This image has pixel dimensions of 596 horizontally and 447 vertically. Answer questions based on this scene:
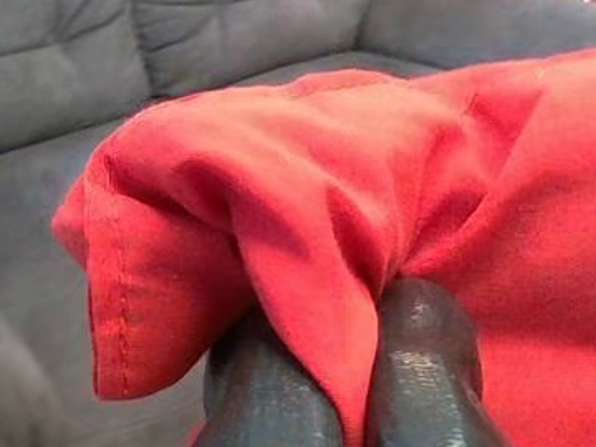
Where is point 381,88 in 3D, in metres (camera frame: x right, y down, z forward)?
(0.013, -0.021, 0.106)

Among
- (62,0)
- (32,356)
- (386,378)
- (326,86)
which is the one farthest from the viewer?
(62,0)

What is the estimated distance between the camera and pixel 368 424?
63mm

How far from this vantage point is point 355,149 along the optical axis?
80 mm

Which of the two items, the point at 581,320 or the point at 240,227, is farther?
the point at 581,320

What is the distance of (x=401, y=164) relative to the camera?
90mm

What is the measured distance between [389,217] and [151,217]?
0.028 metres

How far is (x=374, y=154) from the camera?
0.082 m

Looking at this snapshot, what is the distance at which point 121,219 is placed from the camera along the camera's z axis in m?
0.076

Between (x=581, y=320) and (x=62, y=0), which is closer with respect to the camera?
(x=581, y=320)

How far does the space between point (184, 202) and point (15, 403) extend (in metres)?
0.441

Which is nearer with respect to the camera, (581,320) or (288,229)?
(288,229)

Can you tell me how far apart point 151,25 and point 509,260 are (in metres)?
1.031

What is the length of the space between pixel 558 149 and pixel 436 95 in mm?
22

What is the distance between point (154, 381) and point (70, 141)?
89.2 centimetres

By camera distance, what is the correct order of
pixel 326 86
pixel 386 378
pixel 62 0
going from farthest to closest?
pixel 62 0
pixel 326 86
pixel 386 378

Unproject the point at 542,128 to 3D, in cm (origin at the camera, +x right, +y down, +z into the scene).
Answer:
(3.7, -1.4, 10.4)

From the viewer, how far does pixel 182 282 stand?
0.077m

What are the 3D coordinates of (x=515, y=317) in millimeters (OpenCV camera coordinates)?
(34, 15, 104)

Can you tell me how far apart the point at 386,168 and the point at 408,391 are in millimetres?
31

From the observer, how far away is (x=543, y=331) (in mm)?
103

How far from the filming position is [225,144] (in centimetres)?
7.2

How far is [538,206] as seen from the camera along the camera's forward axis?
102 millimetres
